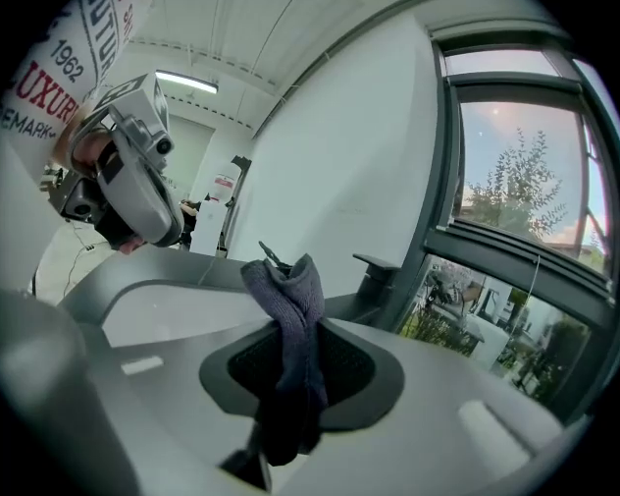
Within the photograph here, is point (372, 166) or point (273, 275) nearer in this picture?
point (273, 275)

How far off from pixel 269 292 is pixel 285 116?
205.7cm

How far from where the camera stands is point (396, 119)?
298 mm

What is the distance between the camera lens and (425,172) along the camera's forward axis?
380 millimetres

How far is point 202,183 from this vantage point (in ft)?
10.14

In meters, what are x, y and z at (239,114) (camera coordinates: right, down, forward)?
(-1.658, -3.195, 2.593)

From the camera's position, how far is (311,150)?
647mm

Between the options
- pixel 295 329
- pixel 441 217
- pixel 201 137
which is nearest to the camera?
pixel 295 329

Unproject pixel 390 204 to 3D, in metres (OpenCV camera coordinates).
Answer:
(0.189, -0.100, 0.316)

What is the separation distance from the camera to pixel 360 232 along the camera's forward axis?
1.132ft

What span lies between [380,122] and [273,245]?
0.67 meters

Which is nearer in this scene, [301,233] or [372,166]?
[372,166]

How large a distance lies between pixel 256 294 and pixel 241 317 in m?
0.22

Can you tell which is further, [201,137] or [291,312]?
[201,137]

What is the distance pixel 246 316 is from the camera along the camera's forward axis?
10.76 inches

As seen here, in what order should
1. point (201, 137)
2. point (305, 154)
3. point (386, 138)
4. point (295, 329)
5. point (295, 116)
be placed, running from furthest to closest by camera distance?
point (201, 137) → point (295, 116) → point (305, 154) → point (386, 138) → point (295, 329)

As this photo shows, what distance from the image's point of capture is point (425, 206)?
41.7cm

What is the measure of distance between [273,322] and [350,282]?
0.27m

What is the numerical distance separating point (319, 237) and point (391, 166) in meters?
0.28

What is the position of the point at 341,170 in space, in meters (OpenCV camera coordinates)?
(0.105, -0.252, 0.444)

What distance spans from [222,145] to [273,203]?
148.13 inches

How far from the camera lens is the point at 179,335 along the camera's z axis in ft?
0.53

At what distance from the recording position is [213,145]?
114.40 inches
